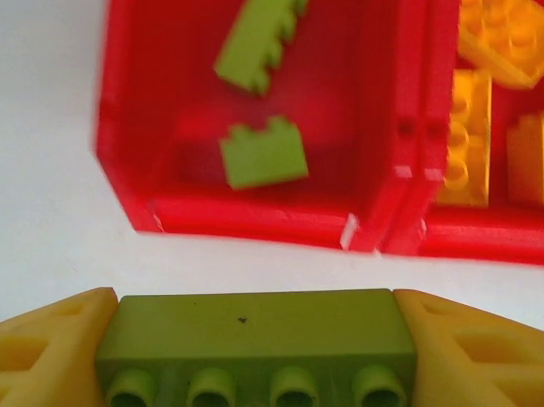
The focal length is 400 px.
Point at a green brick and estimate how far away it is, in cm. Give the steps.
Pixel: (292, 349)
Edge pixels: (99, 348), (415, 348)
Size in the image = 415 - 99 = 316 px
Actual size ≈ 5.6 cm
Distance from the camera = focal length * actual size / size in the image = 400 * 5.6 / 316 = 7.1 cm
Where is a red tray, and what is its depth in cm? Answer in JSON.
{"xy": [353, 79], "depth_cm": 21.6}
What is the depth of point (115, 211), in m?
0.232
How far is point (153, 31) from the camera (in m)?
0.178
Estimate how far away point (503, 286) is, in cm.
21.2
